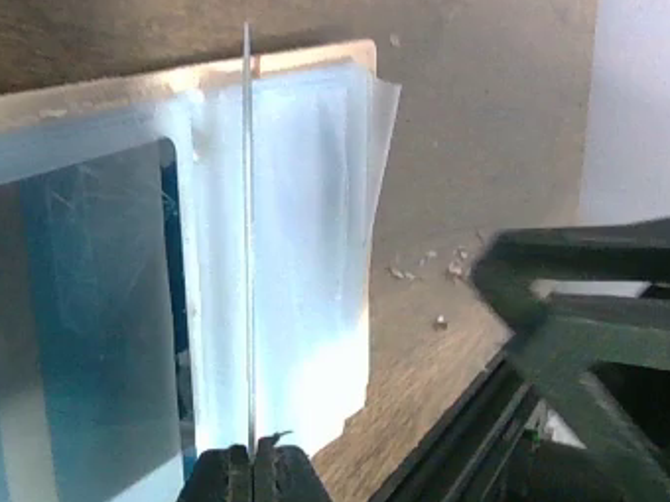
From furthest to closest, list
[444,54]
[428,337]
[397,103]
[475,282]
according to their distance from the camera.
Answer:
[428,337] → [444,54] → [397,103] → [475,282]

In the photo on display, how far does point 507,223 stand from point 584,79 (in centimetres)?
26.2

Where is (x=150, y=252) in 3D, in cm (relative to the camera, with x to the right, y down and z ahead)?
(-3.2, 0.0, 13.1)

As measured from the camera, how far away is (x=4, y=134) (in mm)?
100

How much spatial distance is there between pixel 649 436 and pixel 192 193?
4.55 inches

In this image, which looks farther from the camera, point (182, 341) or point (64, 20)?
point (182, 341)

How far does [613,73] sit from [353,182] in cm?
57.4

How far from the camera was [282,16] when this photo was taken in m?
0.178

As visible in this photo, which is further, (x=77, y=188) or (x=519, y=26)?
(x=519, y=26)

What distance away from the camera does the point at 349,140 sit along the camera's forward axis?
0.199m

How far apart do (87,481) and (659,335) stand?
10.7 centimetres

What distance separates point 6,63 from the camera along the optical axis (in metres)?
0.106

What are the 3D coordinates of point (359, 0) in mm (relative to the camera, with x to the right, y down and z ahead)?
(7, -71, 218)

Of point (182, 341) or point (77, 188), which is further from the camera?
point (182, 341)

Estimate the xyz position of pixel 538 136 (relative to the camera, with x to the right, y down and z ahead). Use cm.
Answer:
(12.4, -7.1, 48.9)

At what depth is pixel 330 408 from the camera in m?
0.216

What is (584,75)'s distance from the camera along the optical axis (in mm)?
636

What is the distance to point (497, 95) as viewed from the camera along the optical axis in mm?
380

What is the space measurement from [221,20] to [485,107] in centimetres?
22.8

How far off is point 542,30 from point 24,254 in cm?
41.7

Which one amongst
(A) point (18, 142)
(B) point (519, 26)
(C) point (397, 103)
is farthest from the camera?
(B) point (519, 26)

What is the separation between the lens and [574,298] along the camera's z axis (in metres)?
0.157

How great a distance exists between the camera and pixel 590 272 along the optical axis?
0.177m
